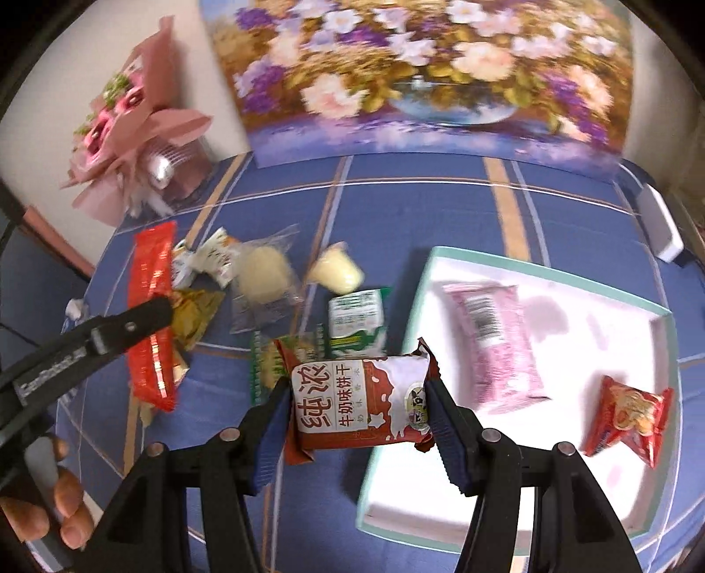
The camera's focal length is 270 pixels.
- farther from viewpoint the milk biscuit pack at [359, 403] vs the spot at [496, 477]: The milk biscuit pack at [359, 403]
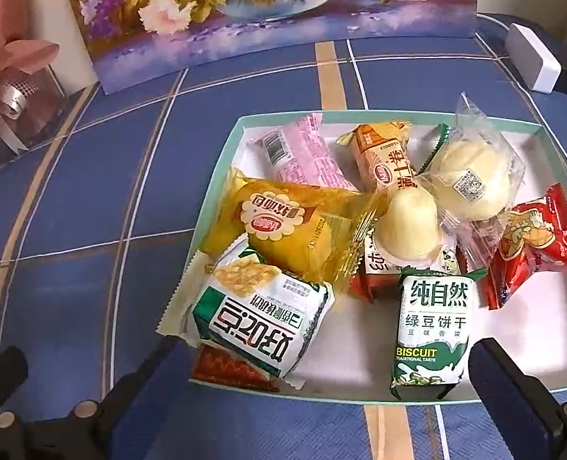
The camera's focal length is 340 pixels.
- farther from viewpoint the spot at [87, 155] vs the heaped snacks at [349, 249]: The spot at [87, 155]
